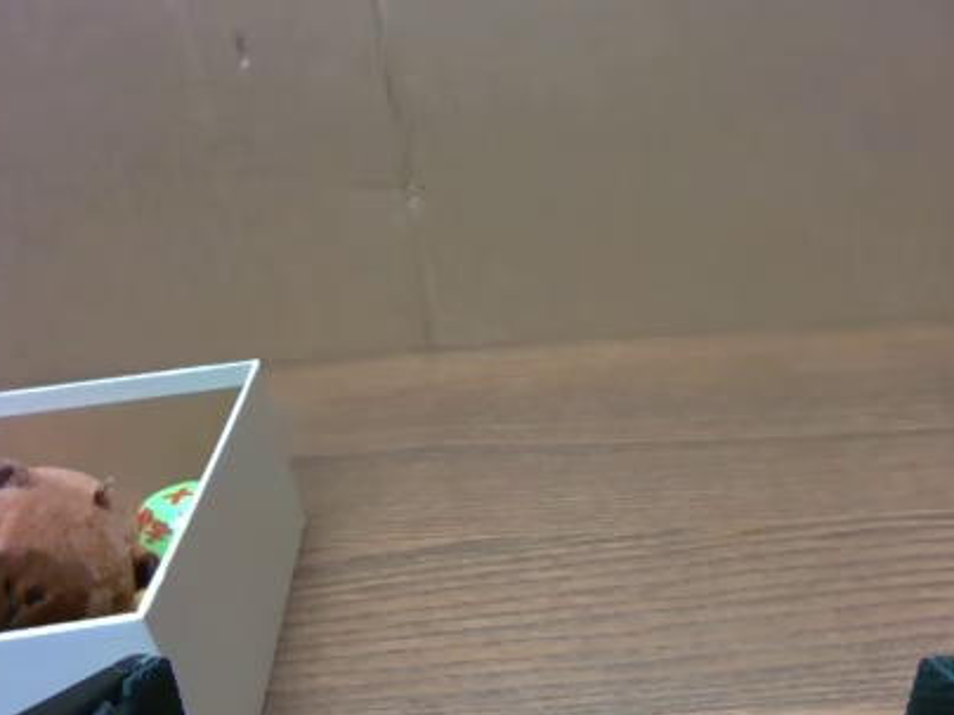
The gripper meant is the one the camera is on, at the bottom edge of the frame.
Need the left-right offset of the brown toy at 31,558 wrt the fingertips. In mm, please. left by 160
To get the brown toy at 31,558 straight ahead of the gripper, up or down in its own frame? down
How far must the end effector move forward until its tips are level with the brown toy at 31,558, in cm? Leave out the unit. 12.9
